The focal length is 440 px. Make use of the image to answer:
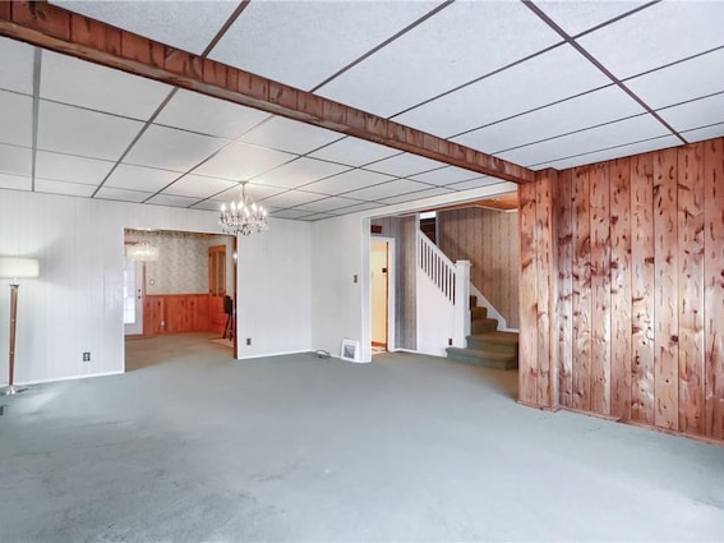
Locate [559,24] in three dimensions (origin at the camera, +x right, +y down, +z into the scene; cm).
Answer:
(85, -106, 185)

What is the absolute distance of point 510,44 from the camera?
199cm

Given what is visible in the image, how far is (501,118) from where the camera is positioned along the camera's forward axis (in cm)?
290

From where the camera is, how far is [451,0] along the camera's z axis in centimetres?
169

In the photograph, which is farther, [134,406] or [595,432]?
[134,406]

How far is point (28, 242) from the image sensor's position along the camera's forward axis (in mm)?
5445

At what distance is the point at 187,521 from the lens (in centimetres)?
231

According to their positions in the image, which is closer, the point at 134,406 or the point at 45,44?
the point at 45,44

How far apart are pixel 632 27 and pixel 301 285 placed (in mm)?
6465

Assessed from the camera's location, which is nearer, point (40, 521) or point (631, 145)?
point (40, 521)

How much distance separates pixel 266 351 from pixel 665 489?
5806mm

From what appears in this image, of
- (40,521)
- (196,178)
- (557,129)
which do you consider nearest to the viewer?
(40,521)

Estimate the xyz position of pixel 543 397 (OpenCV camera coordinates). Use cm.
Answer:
(180, 125, 429)

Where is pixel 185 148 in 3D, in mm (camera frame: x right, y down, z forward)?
(-1431, -998, 3580)

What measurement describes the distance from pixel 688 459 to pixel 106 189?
6248 millimetres

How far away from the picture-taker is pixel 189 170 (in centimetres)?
430

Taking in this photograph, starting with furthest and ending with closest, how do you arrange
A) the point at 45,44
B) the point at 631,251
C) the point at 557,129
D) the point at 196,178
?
the point at 196,178, the point at 631,251, the point at 557,129, the point at 45,44

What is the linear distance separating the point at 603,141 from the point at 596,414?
2.45m

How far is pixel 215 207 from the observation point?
6.48 metres

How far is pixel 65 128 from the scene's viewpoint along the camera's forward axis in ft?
10.3

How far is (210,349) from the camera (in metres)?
7.93

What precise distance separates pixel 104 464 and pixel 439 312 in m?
5.43

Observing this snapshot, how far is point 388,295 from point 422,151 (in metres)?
4.77
